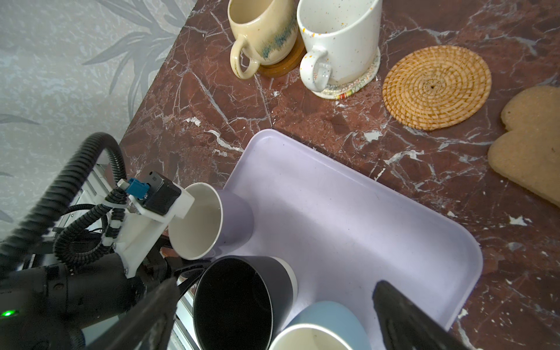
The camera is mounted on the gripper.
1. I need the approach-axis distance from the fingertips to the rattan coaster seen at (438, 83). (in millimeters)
200mm
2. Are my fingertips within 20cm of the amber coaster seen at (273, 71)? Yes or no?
no
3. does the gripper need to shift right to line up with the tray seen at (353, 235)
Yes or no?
yes
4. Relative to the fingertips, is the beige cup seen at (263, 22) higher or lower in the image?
higher
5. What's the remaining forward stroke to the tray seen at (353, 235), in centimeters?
12.5cm
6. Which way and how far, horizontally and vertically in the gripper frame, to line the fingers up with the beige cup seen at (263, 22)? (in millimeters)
left: 8mm, then up: 141mm
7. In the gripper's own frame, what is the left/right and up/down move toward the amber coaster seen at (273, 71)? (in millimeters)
right: 6mm, then up: 86mm
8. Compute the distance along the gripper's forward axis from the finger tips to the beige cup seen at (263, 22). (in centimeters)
26.6cm
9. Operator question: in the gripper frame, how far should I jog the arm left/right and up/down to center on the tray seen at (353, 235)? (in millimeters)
right: 103mm, then down: 84mm
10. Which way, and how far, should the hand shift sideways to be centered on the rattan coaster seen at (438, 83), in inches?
right: 8.1in
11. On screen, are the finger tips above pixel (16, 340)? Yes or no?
yes
